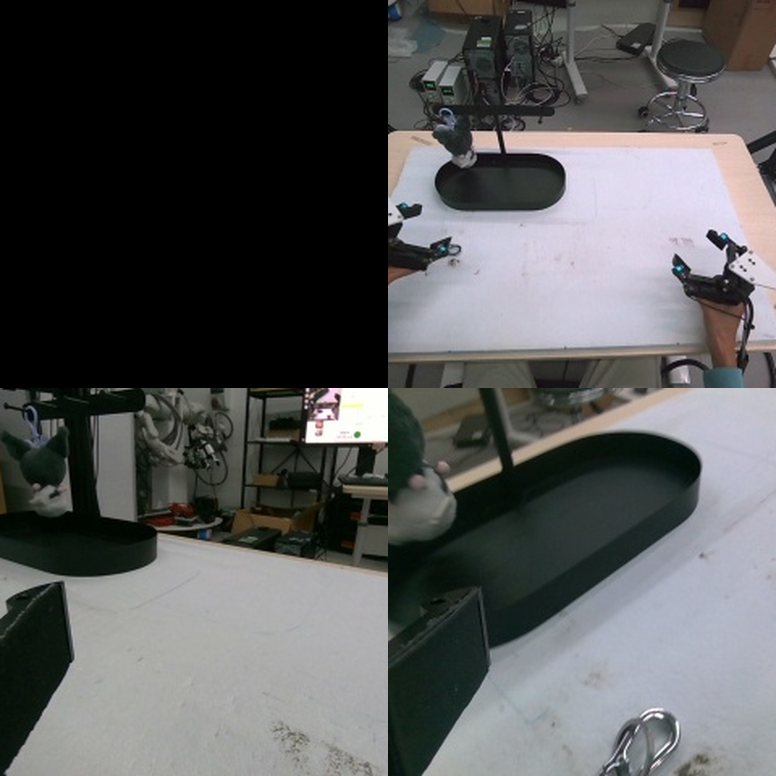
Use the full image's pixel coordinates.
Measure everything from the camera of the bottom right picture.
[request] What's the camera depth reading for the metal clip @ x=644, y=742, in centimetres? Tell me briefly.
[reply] Roughly 17.3 cm from the viewpoint.
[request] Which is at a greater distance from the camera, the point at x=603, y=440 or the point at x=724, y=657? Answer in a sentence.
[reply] It's the point at x=603, y=440.
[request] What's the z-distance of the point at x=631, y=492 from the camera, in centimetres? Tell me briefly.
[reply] About 33.5 cm.
